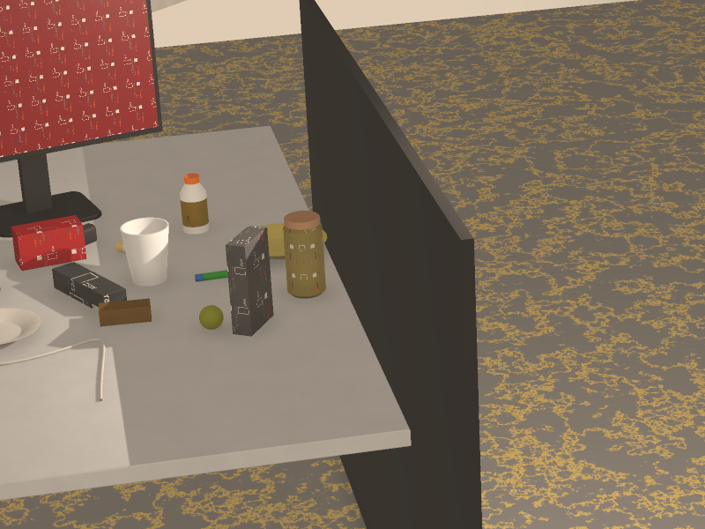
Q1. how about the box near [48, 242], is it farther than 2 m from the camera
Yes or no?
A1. yes

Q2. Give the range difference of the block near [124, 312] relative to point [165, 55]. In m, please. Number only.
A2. -4.48

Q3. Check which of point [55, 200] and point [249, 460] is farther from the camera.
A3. point [55, 200]

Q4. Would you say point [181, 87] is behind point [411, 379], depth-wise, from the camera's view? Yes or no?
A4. yes

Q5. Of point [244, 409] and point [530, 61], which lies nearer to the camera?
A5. point [244, 409]

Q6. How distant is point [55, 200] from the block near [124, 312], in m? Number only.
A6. 0.67

